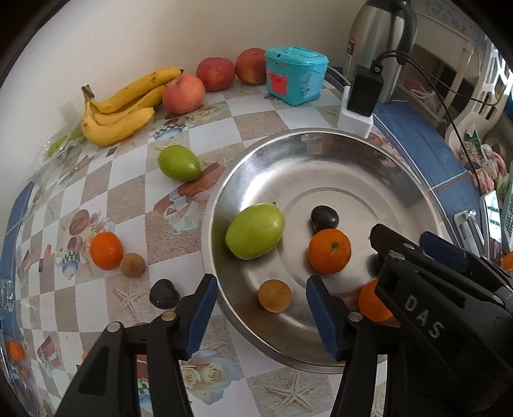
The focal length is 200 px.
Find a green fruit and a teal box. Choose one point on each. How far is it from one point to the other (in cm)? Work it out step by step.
Green fruit: pixel (255, 230), depth ≈ 15.0 cm
Teal box: pixel (294, 70), depth ≈ 20.9 cm
Gap across the image ≈ 22.8 cm
Depth gap = 20.9 - 15.0 = 5.9 cm
Distance = √(gap across the image² + depth gap²) = √(22.8² + 5.9²) = 23.6 cm
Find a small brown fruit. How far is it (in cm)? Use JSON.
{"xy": [132, 265], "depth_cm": 15.7}
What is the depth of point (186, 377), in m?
0.13
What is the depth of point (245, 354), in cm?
14.1
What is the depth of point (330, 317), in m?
0.07
